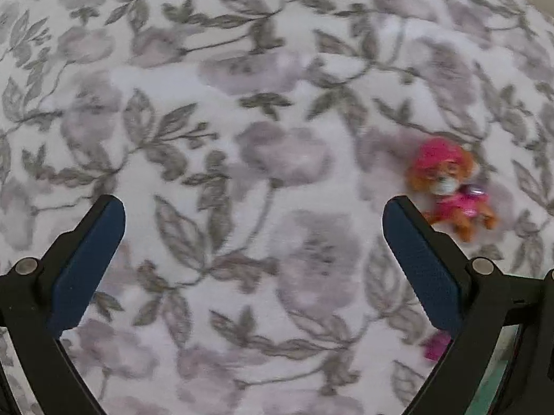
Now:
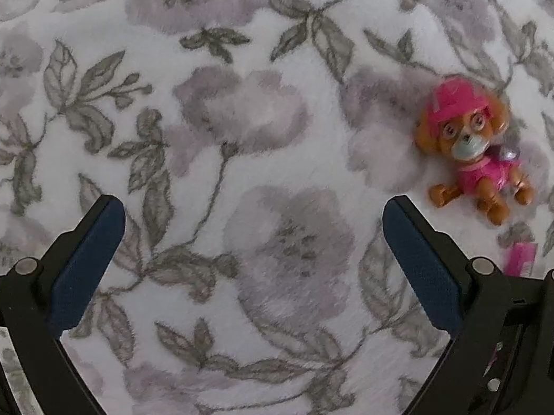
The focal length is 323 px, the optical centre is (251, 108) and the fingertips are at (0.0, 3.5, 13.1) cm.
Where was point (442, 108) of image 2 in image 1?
[427, 158]
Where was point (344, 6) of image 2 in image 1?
[361, 80]
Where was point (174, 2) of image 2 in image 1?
[236, 71]
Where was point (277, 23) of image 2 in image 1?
[312, 91]
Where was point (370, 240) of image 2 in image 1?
[372, 250]
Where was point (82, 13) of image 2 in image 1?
[158, 70]
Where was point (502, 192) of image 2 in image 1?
[473, 219]
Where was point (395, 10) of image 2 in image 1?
[398, 83]
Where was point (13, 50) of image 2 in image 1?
[94, 91]
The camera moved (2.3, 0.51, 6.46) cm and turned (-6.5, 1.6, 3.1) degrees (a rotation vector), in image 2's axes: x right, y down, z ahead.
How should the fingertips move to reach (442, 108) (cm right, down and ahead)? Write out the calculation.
Same point in image 1: (427, 158)
Lens distortion: too large to triangulate
Depth by eye ≈ 12.9 cm
Right of the camera ≈ 8.7 cm
Down from the camera ≈ 0.0 cm
Offset = (right, down, depth) - fingertips = (8.7, 0.0, 12.9) - (0.0, 3.5, 13.1) = (8.7, -3.5, -0.2) cm
Between the fingers? no
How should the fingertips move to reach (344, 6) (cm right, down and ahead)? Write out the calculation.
Same point in image 1: (361, 80)
Lens distortion: too large to triangulate
Depth by eye ≈ 17.0 cm
Right of the camera ≈ 5.2 cm
Down from the camera ≈ -5.7 cm
Offset = (right, down, depth) - fingertips = (5.2, -5.7, 17.0) - (0.0, 3.5, 13.1) = (5.2, -9.2, 3.9) cm
Between the fingers? no
